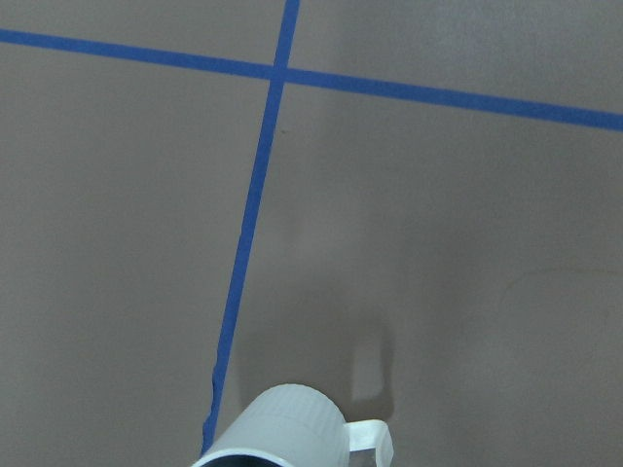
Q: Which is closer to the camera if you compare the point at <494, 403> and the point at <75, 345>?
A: The point at <494, 403> sits closer.
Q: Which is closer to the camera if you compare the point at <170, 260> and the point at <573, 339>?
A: The point at <573, 339> sits closer.
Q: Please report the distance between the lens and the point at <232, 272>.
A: 319 millimeters from the camera.
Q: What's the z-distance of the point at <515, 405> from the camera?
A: I'd say 285 millimeters.
